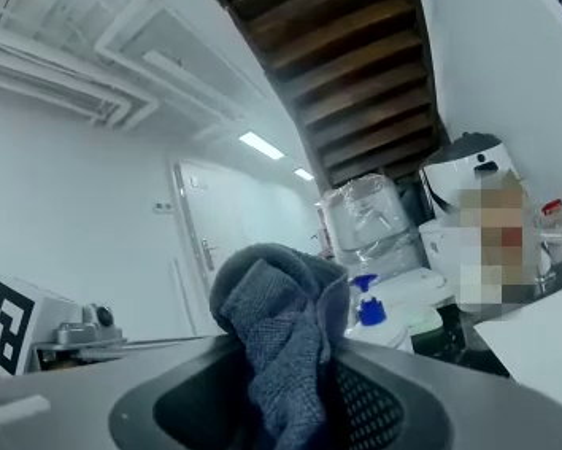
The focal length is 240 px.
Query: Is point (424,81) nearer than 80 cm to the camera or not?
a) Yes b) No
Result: b
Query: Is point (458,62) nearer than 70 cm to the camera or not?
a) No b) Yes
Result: a
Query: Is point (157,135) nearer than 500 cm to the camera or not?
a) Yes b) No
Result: a
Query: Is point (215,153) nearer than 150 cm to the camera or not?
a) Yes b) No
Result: b
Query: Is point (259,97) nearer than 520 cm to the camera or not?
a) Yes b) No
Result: a
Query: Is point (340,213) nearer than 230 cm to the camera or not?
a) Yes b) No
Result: a
